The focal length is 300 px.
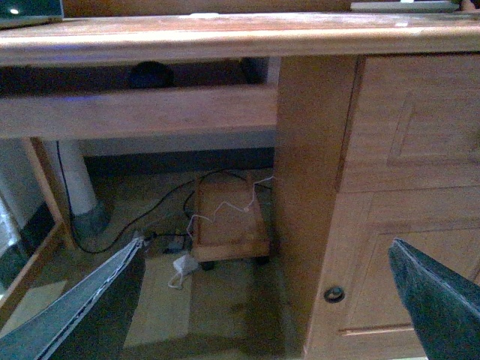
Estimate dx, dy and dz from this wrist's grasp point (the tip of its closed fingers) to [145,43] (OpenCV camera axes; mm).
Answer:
(-103, -163, 196)

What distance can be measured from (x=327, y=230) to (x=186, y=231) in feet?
2.414

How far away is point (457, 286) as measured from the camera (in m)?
0.076

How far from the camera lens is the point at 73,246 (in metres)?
1.100

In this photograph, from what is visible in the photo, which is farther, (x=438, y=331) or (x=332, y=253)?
(x=332, y=253)

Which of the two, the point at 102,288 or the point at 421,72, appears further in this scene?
the point at 421,72

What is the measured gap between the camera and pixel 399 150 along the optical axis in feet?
1.357

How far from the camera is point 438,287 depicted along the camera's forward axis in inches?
3.11

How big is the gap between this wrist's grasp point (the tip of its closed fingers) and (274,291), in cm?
91.5

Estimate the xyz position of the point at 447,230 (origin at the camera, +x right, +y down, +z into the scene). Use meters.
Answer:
(0.356, 0.080, 0.509)

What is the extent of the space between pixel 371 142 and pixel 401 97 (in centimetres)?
6.5

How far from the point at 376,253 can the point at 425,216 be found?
0.341 feet

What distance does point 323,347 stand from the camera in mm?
679

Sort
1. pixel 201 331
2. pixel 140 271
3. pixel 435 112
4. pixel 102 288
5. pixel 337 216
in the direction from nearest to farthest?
pixel 102 288 → pixel 140 271 → pixel 435 112 → pixel 337 216 → pixel 201 331

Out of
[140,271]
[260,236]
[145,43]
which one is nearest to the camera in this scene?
[140,271]

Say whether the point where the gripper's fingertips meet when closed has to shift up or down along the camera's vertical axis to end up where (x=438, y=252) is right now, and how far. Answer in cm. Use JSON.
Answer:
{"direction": "down", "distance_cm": 10.3}

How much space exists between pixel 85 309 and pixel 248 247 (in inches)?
37.84

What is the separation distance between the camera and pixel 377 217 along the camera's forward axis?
1.586ft

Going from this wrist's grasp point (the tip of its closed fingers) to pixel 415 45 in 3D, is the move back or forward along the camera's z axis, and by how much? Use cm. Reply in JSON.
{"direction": "forward", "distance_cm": 22.2}

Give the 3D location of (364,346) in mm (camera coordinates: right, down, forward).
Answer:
(287, 376, 683)

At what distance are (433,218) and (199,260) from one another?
70.8 cm

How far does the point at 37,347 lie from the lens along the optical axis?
0.058 metres

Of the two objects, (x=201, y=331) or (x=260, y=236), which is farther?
(x=260, y=236)

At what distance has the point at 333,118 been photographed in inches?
17.21

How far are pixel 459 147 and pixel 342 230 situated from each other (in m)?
0.204

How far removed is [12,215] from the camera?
91.5cm

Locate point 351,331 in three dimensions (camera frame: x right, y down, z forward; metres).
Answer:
(0.245, 0.328, 0.655)
